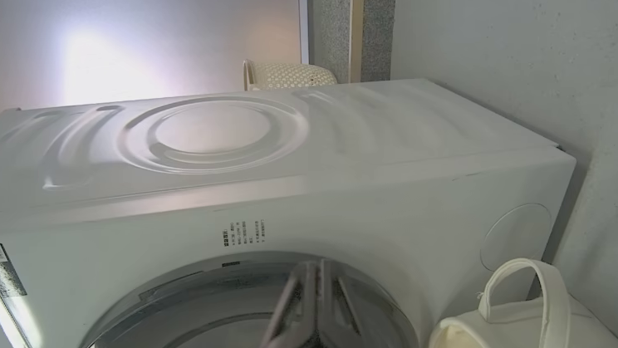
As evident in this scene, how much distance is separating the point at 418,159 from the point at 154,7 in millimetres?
990

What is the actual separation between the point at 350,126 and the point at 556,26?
317 millimetres

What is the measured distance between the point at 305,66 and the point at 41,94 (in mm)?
756

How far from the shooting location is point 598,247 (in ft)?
1.711

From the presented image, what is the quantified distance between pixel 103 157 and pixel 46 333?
0.214 m

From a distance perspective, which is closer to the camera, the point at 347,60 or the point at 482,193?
the point at 482,193

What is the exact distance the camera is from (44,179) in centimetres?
48.7

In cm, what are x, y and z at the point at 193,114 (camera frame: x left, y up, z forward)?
(17.7, 9.0, 64.3)

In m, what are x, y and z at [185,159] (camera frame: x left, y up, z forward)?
(0.149, 0.016, 0.500)

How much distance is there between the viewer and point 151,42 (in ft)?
4.005

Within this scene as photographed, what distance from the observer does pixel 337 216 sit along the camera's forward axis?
475mm

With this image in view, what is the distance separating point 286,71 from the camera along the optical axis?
1.085 meters

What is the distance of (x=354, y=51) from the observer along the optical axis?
1053 mm

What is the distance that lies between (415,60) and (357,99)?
0.989ft

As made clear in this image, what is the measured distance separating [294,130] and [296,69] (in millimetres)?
541

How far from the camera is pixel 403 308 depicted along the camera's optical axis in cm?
56.4

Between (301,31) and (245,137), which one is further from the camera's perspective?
(301,31)

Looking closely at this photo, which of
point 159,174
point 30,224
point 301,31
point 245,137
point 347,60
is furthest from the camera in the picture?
point 301,31

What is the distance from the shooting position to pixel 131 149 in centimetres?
52.1

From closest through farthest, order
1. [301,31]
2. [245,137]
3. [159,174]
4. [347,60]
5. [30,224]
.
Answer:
[30,224], [159,174], [245,137], [347,60], [301,31]

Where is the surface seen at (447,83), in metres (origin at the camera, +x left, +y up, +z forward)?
(-0.283, 0.184, 0.852)

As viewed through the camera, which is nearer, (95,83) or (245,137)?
(245,137)

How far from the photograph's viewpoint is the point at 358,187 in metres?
0.464
